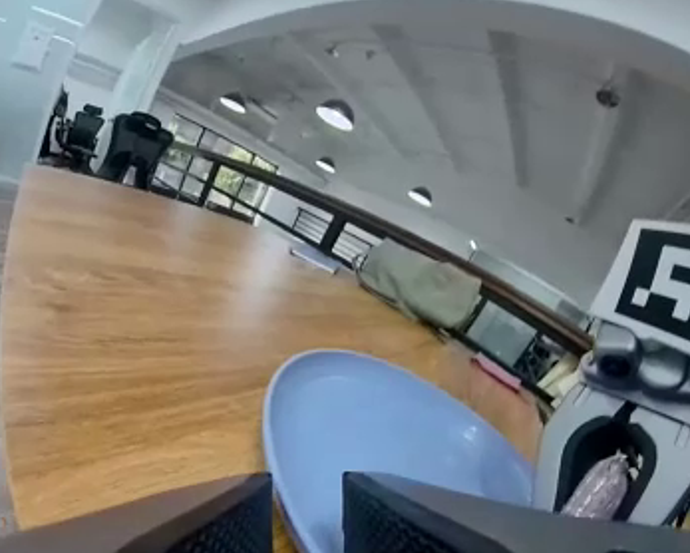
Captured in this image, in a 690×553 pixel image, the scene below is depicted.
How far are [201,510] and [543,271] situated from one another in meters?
6.38

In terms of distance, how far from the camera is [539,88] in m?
3.09

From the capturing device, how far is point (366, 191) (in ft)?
21.46

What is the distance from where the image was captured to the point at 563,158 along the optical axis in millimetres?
3923

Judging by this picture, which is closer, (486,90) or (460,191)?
(486,90)

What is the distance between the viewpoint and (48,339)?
0.432 ft

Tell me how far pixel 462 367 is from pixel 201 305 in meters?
0.53

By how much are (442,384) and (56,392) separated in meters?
0.44

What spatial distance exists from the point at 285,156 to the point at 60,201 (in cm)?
710.9

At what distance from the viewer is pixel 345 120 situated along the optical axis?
3.76 meters

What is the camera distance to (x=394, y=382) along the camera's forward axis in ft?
0.93

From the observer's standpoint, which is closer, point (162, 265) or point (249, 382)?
point (249, 382)

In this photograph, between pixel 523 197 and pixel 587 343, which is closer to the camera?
pixel 587 343

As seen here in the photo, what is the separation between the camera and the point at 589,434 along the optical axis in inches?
5.55

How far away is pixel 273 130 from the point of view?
6493 mm

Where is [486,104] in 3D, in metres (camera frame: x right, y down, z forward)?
(2.001, -2.481, 3.926)

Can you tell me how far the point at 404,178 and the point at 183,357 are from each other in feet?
21.37

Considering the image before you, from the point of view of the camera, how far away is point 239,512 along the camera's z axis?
75 millimetres

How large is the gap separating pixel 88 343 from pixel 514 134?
5322 millimetres

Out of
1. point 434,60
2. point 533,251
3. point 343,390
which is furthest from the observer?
point 533,251

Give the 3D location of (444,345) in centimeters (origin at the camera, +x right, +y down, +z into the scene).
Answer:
(24.8, 16.4, 71.2)

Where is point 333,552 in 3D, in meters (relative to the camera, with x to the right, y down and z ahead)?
(-0.003, 0.119, 0.097)

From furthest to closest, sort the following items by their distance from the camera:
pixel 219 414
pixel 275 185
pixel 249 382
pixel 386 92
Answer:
pixel 386 92 → pixel 275 185 → pixel 249 382 → pixel 219 414
